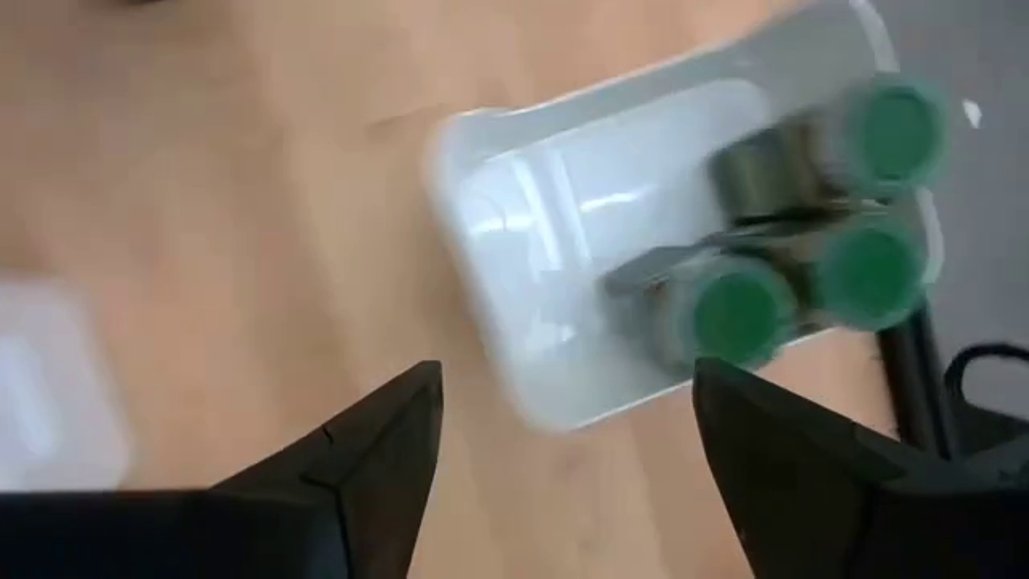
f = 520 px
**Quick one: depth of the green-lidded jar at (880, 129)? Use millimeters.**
~191 millimeters

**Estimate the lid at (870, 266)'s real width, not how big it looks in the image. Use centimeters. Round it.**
~4 centimeters

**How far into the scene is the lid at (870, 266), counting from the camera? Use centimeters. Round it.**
~19 centimeters

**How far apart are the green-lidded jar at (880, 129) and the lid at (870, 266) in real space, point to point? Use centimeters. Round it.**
~5 centimeters

